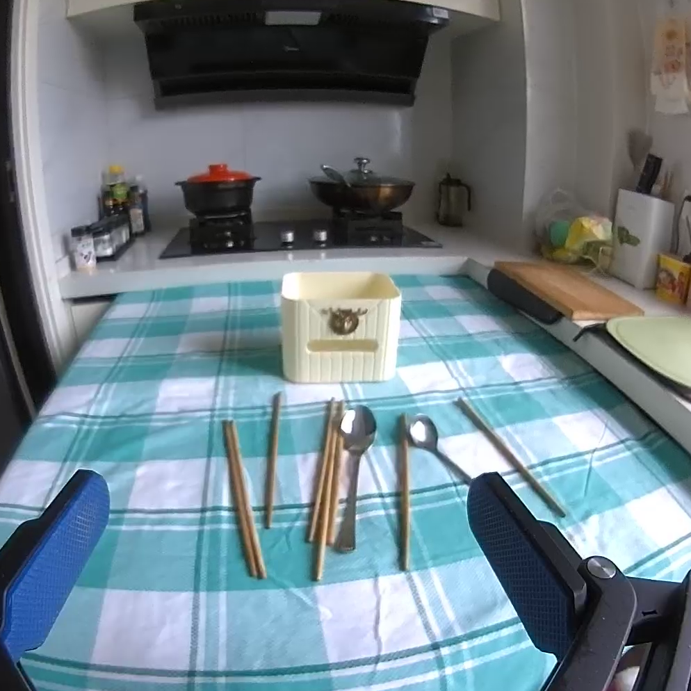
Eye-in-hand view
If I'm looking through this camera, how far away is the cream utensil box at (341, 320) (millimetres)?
562
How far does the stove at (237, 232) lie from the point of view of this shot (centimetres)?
118.0
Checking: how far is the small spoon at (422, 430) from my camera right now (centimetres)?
47.7
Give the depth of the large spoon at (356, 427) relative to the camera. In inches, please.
19.2
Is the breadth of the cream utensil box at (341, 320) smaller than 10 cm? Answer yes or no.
no
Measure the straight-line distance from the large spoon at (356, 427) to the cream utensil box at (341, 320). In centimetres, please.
14.8
